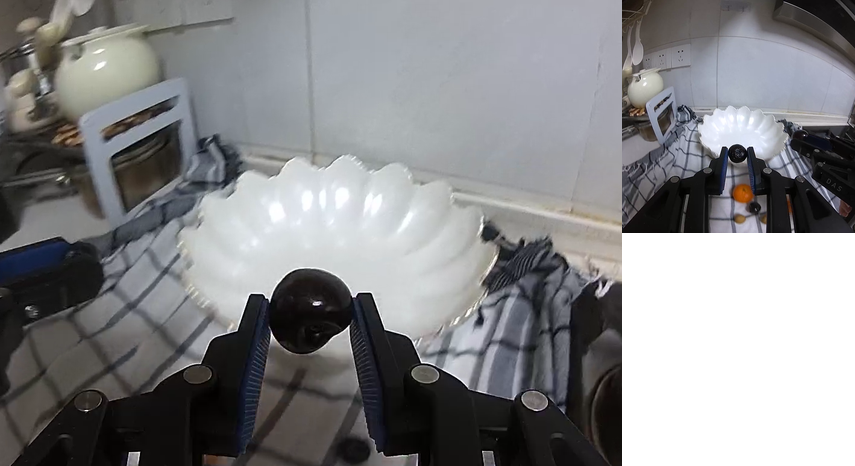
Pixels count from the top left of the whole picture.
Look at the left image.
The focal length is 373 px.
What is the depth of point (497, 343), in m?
0.266
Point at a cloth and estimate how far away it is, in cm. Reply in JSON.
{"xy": [112, 333], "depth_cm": 30.9}
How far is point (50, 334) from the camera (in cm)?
29.6
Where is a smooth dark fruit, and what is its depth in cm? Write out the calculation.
Pixel: (309, 311)
Endpoints: (283, 277), (331, 338)
Size in the image = √((331 - 283)² + (338 - 277)²) = 78 px
Real size ≈ 2.5 cm
Depth = focal length × real size / size in the image = 373 × 2.5 / 78 = 12.0 cm
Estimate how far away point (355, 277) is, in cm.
36.6
